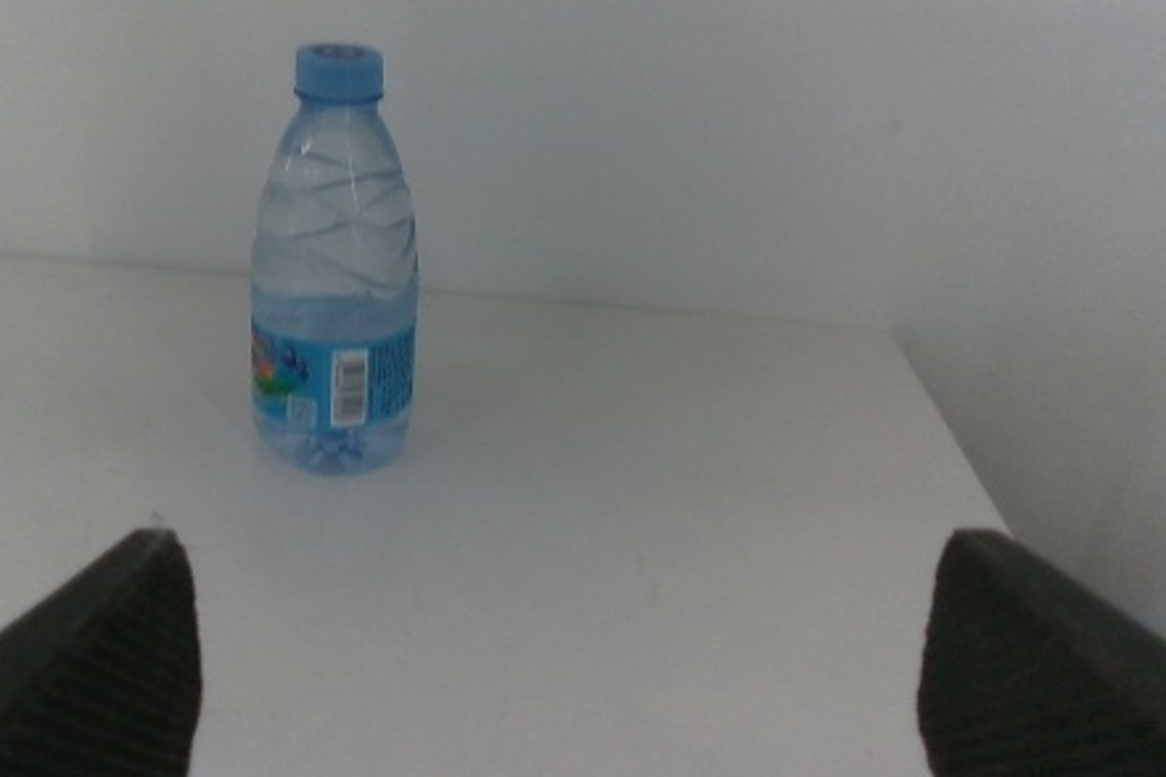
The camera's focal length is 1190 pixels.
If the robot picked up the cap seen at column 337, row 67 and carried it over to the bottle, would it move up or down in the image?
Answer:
down
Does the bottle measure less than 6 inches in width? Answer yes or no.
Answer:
yes
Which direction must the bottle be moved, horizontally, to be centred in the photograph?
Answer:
right
